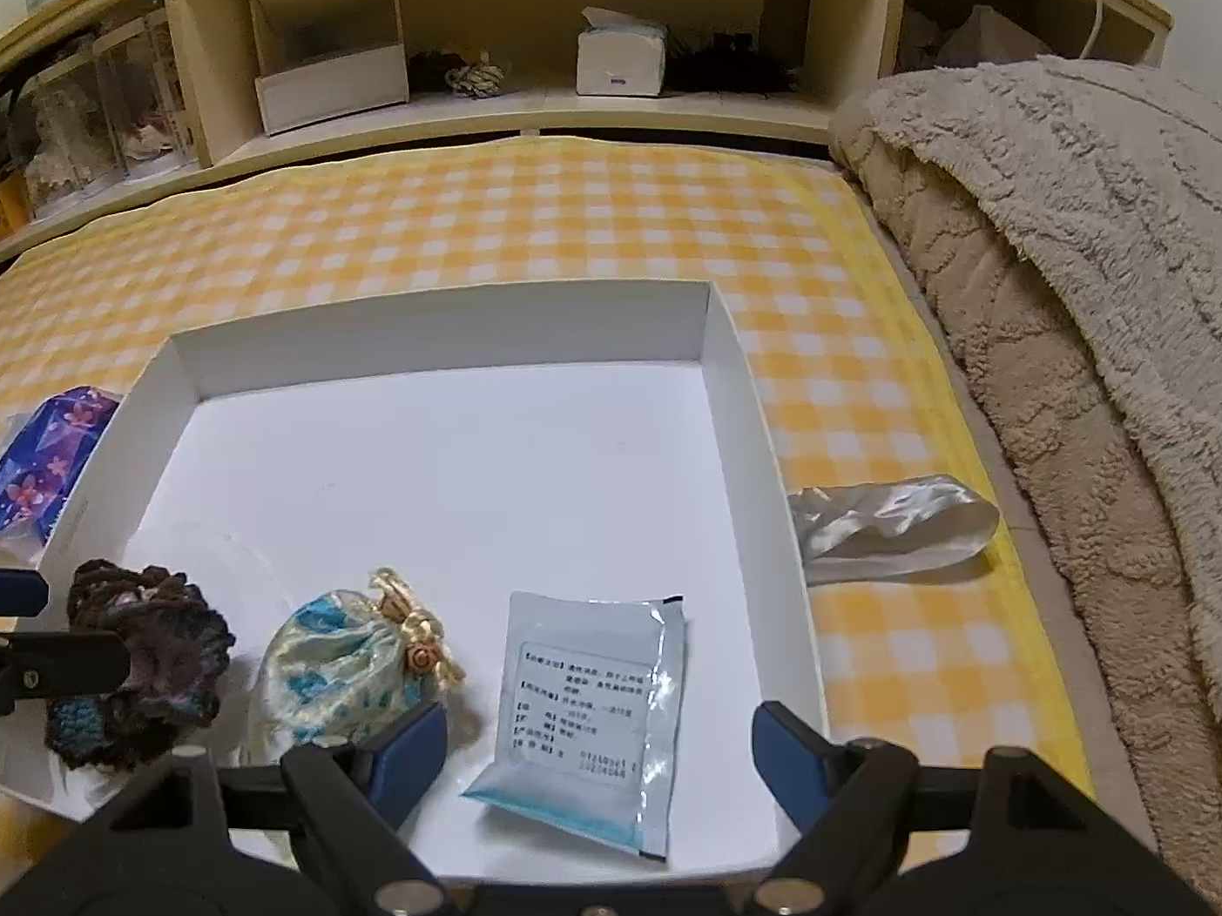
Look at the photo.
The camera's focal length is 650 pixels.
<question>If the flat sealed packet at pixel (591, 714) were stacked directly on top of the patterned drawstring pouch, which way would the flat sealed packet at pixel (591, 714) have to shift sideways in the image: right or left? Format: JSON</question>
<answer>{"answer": "left"}</answer>
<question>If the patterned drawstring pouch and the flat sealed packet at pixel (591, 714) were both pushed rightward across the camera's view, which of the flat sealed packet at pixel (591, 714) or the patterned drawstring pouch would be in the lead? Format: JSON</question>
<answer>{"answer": "the flat sealed packet"}</answer>
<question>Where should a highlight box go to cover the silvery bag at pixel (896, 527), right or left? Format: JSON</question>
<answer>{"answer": "right"}</answer>
